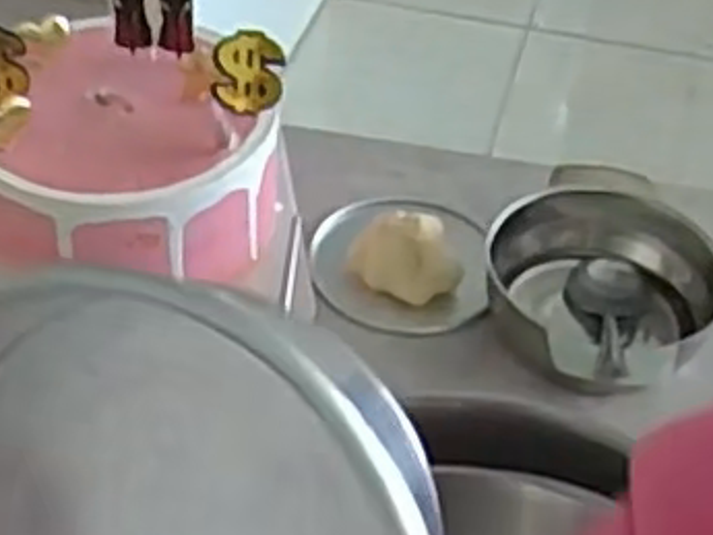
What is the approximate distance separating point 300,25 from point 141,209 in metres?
1.206

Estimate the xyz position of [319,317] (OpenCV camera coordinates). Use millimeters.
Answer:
(-21, 28, 678)

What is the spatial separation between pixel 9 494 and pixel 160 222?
0.322m

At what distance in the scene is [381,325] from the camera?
0.673 metres

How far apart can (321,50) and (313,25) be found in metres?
0.041

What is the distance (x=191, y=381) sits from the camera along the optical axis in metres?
0.318

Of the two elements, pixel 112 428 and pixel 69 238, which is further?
pixel 69 238

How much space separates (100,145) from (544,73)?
1.152 meters

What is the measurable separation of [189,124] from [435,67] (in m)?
1.149

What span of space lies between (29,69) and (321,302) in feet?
0.704

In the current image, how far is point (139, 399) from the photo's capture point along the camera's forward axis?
319 millimetres

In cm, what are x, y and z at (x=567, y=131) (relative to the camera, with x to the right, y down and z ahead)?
(29.0, -18.8, 169.8)

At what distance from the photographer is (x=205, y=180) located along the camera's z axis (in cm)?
63.8

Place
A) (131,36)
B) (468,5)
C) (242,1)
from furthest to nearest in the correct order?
(468,5)
(242,1)
(131,36)

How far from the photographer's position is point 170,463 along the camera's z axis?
31.9 cm

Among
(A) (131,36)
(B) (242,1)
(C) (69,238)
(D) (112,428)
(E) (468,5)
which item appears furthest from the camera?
(E) (468,5)

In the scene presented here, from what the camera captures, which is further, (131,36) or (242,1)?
(242,1)

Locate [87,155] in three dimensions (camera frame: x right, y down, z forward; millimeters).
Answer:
(-144, -60, 641)

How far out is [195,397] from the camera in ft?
1.043

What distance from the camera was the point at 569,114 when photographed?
1.700 m

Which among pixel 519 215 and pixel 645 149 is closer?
pixel 519 215

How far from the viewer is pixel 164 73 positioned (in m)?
0.700

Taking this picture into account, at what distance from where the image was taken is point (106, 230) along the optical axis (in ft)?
2.070
